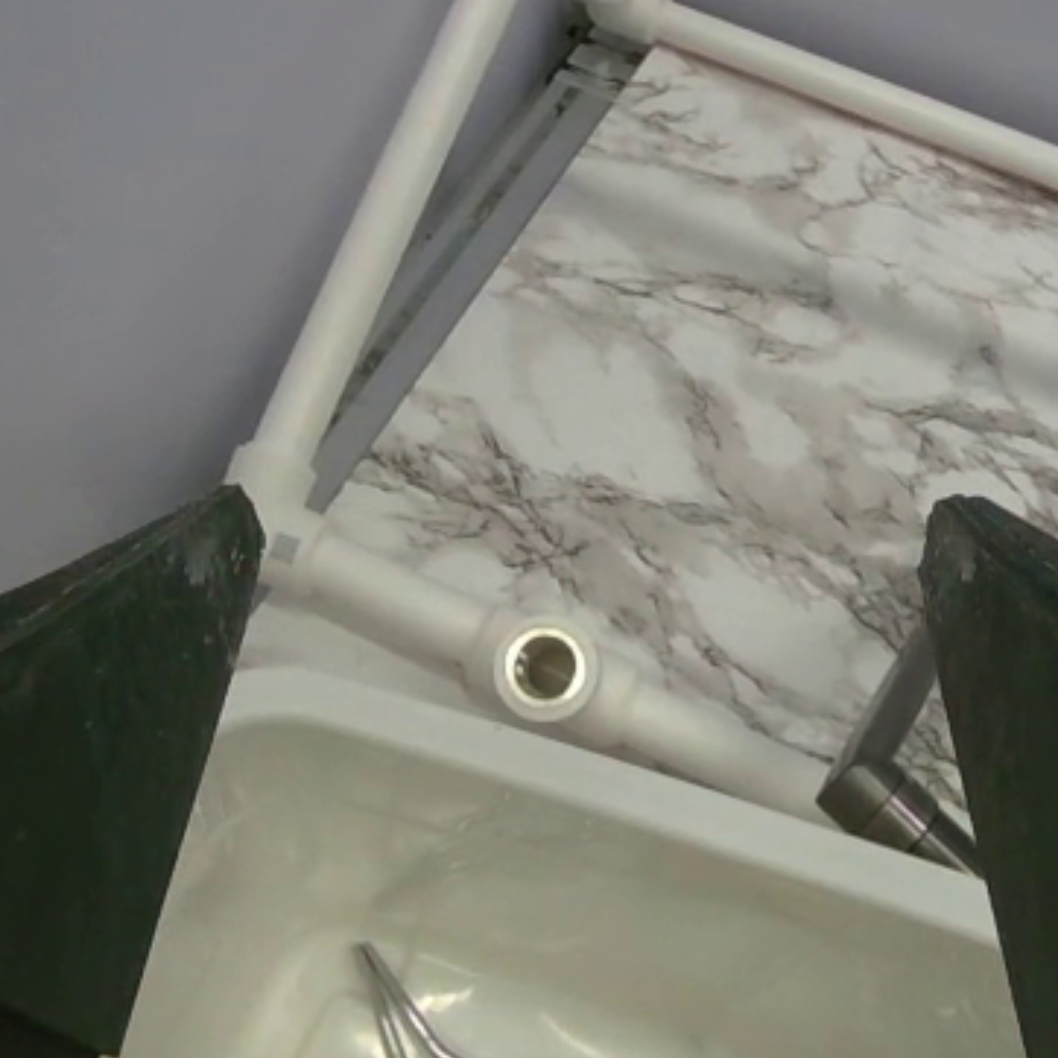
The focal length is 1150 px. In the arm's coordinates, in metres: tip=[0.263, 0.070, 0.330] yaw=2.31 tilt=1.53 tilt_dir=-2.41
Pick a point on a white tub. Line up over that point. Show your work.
White tub: at (585, 910)
Where the gripper would land: (490, 983)
Error right in the image ≈ 0.023 m
Error up in the image ≈ 0.005 m
Image right, in the arm's axes = (cos(yaw), sin(yaw)) = (cos(2.31), sin(2.31)) = (-0.674, 0.739)
Image up, in the arm's axes = (-sin(yaw), cos(yaw)) = (-0.739, -0.674)
Move = error right × image right + error up × image up = 0.023 × (-0.674, 0.739) + 0.005 × (-0.739, -0.674) = (-0.019, 0.014) m
New position = tip + move = (0.263, 0.070) + (-0.019, 0.014) = (0.244, 0.084) m
Distance to move = √((-0.019)² + 0.014²) = 0.024 m
Lined up already (within 0.02 m)? 0.024 ≥ 0.02, so no
